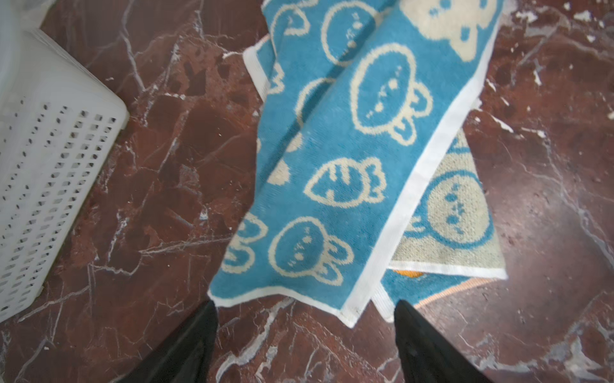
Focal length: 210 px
Need depth of the white perforated basket located at (x=50, y=166) from the camera.
I'd say 197 mm.

how far away is pixel (x=285, y=28) from the camera in this shot
Roughly 181 mm from the viewpoint.

how much deeper in the frame is pixel (x=279, y=282) than pixel (x=296, y=148)
31 mm behind.

